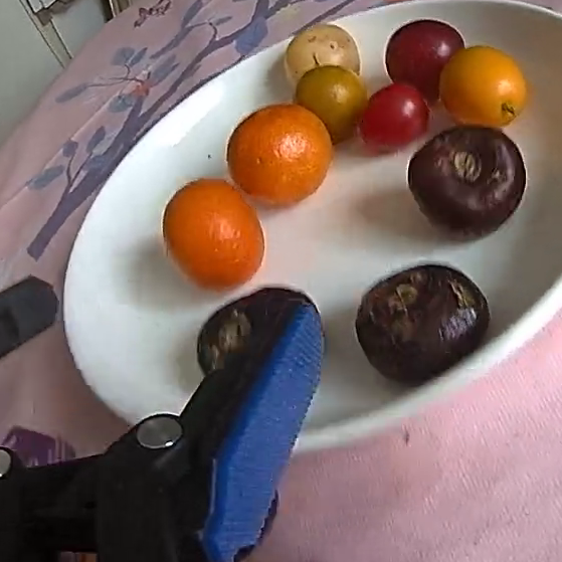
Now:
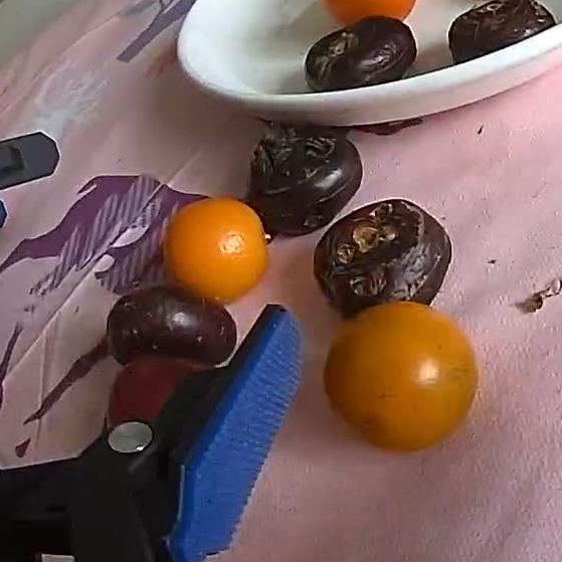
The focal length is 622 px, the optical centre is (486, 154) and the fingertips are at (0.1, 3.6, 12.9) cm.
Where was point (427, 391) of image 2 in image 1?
out of view
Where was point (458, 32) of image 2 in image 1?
[367, 334]
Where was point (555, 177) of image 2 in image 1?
[499, 515]
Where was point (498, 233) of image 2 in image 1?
out of view
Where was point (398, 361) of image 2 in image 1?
out of view
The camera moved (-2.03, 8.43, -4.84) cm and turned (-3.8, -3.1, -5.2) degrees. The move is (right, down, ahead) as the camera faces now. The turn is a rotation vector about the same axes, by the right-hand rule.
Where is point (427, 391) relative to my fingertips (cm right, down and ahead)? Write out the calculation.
Same point in image 1: out of view, so can't triangulate
Depth ≈ 13.2 cm
Right of the camera ≈ -1.3 cm
Down from the camera ≈ 5.3 cm
Offset = (right, down, depth) − fingertips = (-1.3, 5.3, 13.2) − (0.1, 3.6, 12.9) = (-1.4, 1.7, 0.3) cm
Would closing now pinch that exact spot? maybe
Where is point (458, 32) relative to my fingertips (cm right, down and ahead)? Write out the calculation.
Same point in image 1: (367, 334)
Lens distortion: small
Corrected for the turn = (367, 334) rotated by (3.8, 3.1, 5.2) degrees = (390, 279)
Disparity in y = 279 − 32 = 247 px
Pixels from centre = 279 − 154 = 125 px
Depth = (focal length × move down − pixels from centre × move ahead) / disparity = (622 × 8.43 − 125 × (-4.84)) / 247 = (5243.46 − (-605)) / 247 = 5848.46 / 247 = 23.7 cm
Right of the camera = (x − centre x) × depth / focal length = (458 − 486) × 23.7 / 622 = -1.1 cm
Down from the camera = (y − centre y) × depth / focal length = (32 − 154) × 23.7 / 622 = -4.6 cm
Offset = (right, down, depth) − fingertips = (-1.1, -4.6, 23.7) − (0.1, 3.6, 12.9) = (-1.2, -8.2, 10.8) cm
Would closing now pinch that exact spot? no
